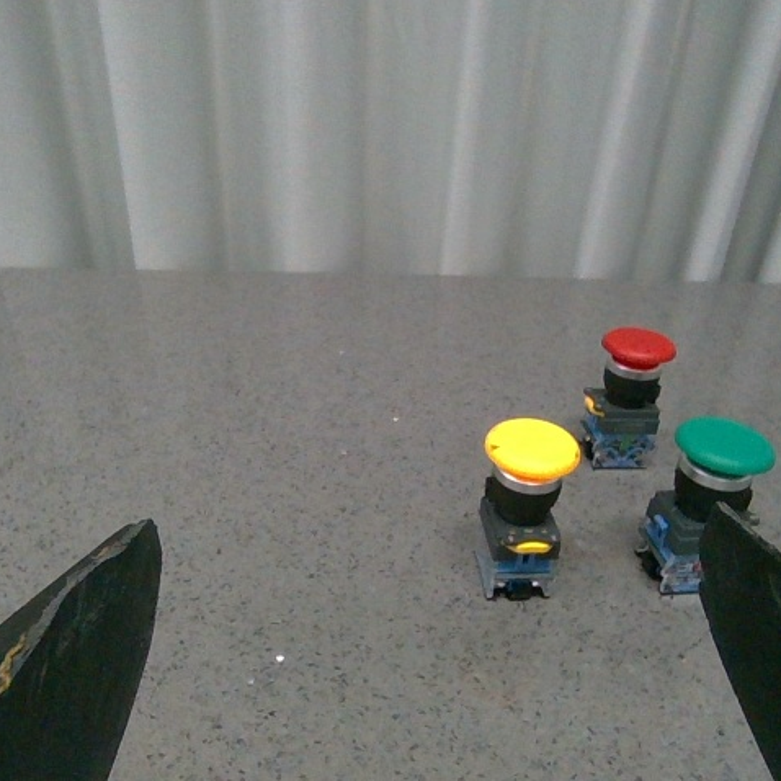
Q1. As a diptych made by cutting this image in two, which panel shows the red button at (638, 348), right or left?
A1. right

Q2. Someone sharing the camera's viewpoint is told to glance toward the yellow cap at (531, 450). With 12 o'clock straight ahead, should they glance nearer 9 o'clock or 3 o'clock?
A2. 3 o'clock

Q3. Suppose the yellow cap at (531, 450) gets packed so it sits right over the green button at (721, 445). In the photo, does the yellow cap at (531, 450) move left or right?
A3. right

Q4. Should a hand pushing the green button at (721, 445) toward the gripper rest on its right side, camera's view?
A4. yes

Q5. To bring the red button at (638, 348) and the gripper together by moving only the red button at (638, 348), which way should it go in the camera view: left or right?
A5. left

